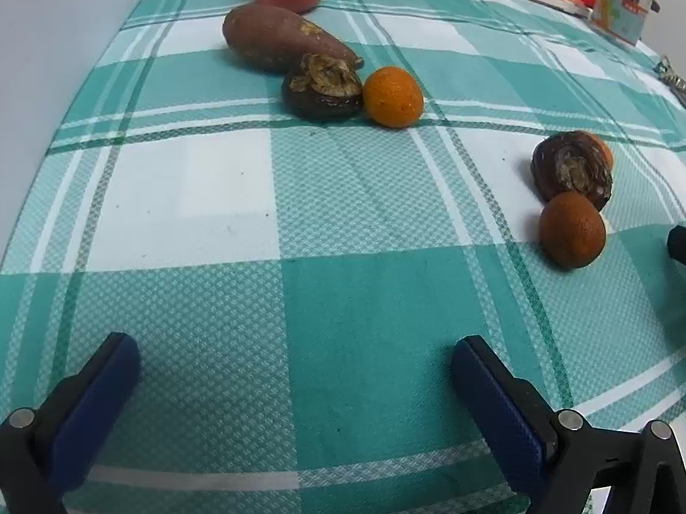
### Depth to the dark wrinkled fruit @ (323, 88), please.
6.7 in

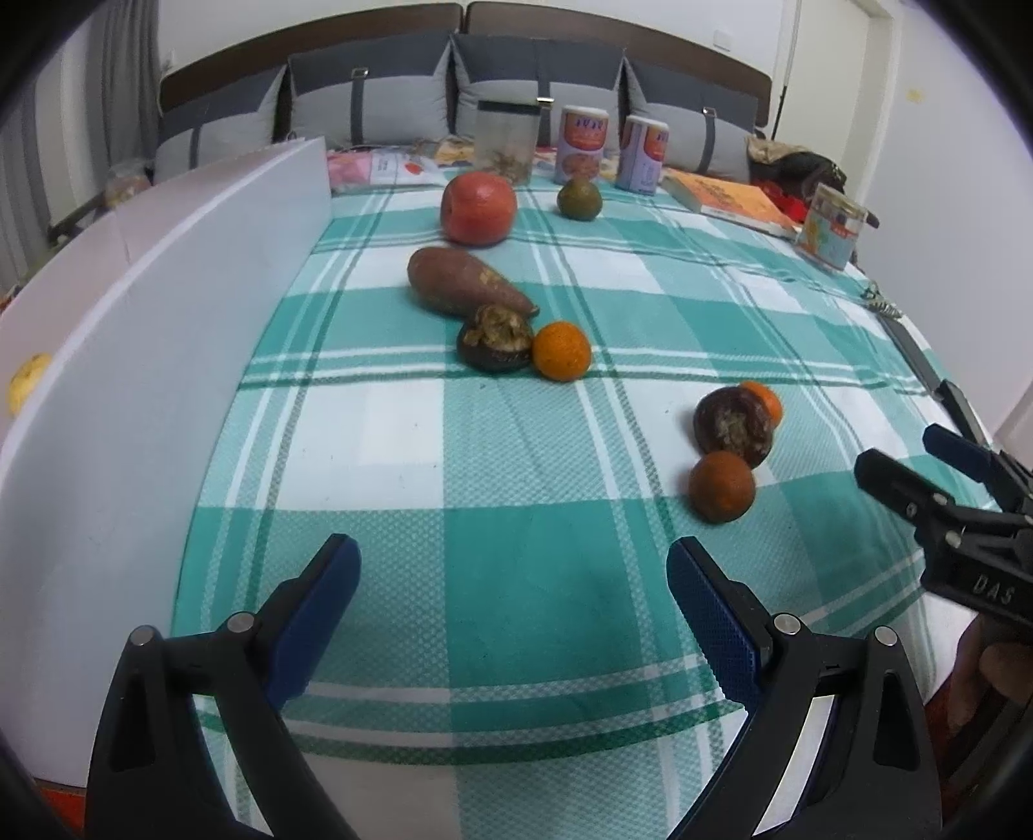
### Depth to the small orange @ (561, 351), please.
7.8 in

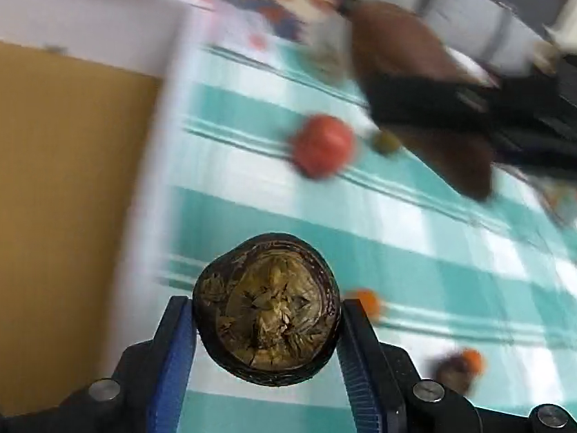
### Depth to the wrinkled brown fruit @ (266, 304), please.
4.2 in

